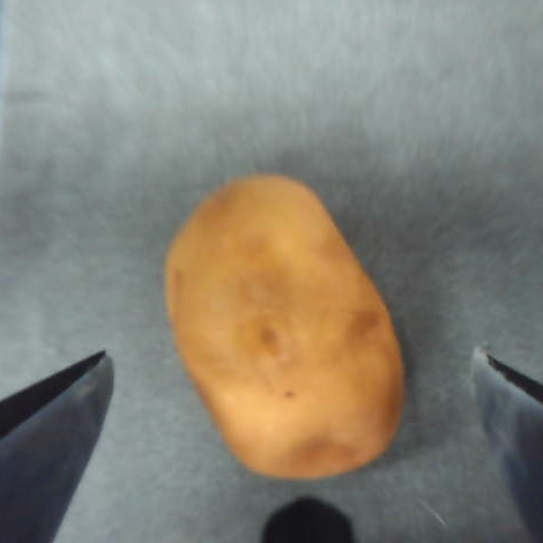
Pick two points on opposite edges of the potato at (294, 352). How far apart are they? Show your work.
True span ≈ 9.0 cm
Edges: (210, 197), (357, 468)
Span in the image = sqrt((357 - 210)^2 + (468 - 197)^2) = 308 px
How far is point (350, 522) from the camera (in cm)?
17.1
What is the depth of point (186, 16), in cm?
23.0
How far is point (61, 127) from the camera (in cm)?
21.6
